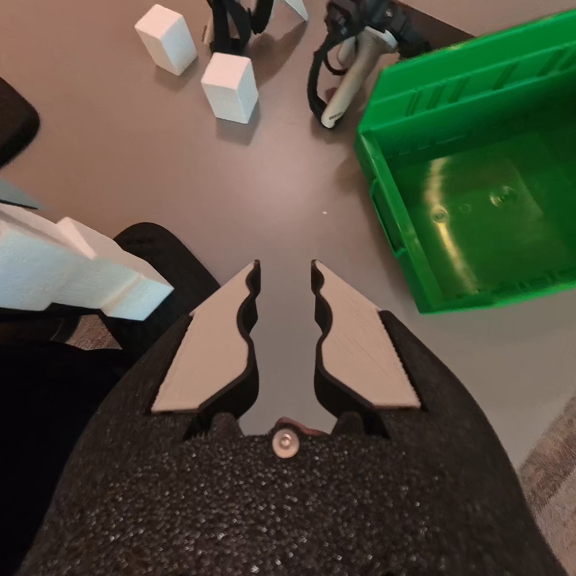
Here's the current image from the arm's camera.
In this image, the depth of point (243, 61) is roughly 29.8 cm.
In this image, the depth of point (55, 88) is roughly 39.0 cm.
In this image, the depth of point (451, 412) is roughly 6.1 cm.
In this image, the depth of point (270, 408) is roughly 25.6 cm.
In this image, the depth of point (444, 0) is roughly 35.0 cm.
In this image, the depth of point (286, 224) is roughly 30.1 cm.
